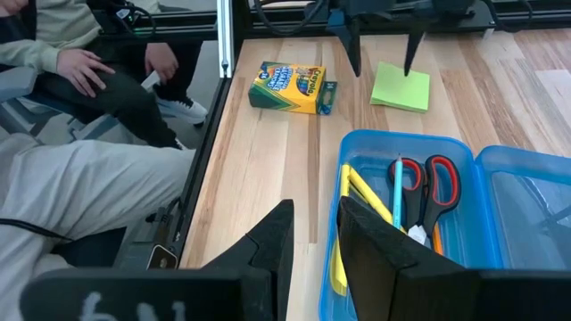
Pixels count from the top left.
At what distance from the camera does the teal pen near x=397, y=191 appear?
Depth: 0.307 meters.
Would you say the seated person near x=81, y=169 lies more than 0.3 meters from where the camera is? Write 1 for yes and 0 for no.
1
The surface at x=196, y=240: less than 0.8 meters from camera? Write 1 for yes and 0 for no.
1
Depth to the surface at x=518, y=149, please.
Around 0.315 meters.
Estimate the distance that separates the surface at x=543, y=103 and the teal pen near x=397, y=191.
Around 0.260 meters.
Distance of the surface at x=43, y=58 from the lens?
It's roughly 0.736 meters from the lens.
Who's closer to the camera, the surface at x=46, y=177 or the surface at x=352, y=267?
The surface at x=352, y=267 is nearer the lens.
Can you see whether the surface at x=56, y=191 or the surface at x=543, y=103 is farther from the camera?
The surface at x=56, y=191 is more distant.
